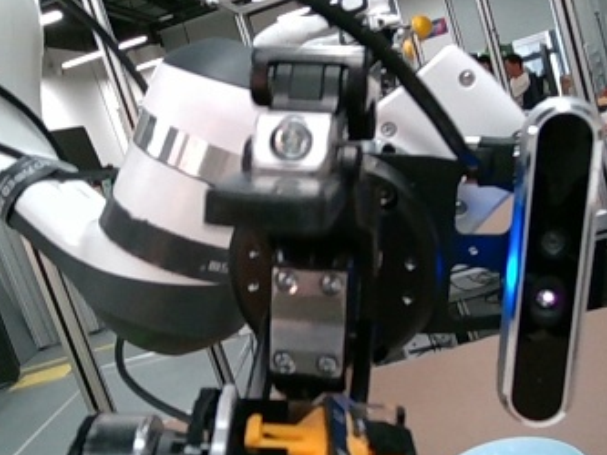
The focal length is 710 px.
the point at [587, 126] depth:
0.20 m
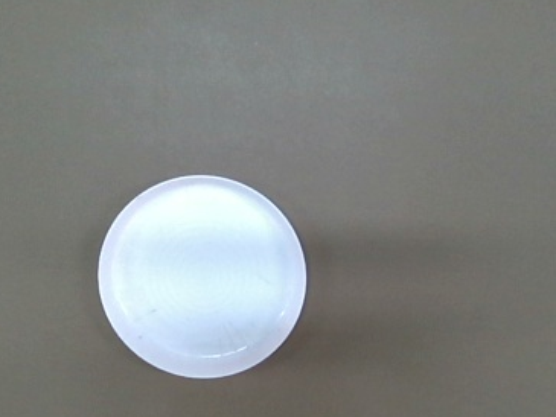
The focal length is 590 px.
the point at [279, 306] depth:
0.54 m
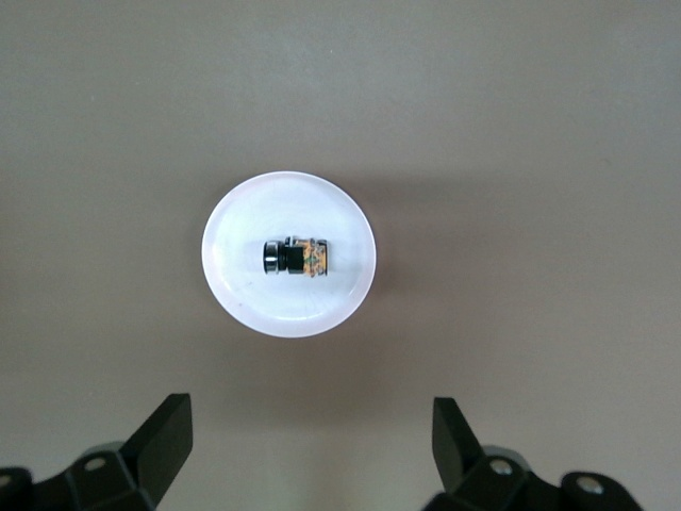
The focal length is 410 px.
the point at [595, 348] depth:
0.49 m
